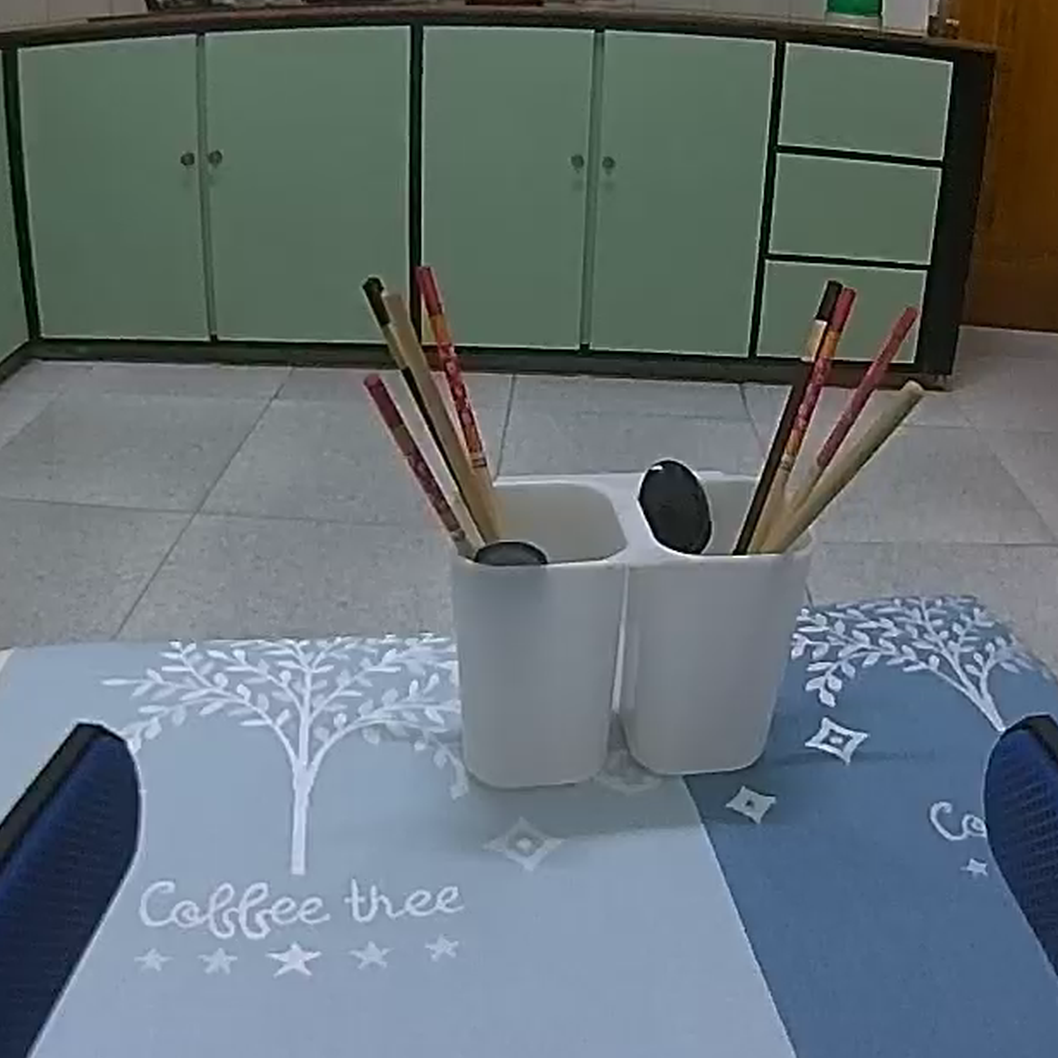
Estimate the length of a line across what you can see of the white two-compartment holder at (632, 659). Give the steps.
Physical size ≈ 14.2 cm
Edges: (456, 634), (793, 620)
Apparent size = sqrt((793 - 456)^2 + (634 - 620)^2) = 337 px
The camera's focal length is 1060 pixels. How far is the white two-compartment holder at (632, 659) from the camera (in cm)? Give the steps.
Depth = focal length * physical size / apparent size = 1060 * 14.2 / 337 = 44.7 cm
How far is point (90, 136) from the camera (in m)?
2.118
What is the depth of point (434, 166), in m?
2.143
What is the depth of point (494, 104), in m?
2.085
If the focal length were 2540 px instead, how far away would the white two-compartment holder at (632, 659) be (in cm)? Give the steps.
Depth = focal length * physical size / apparent size = 2540 * 14.2 / 337 = 107.0 cm
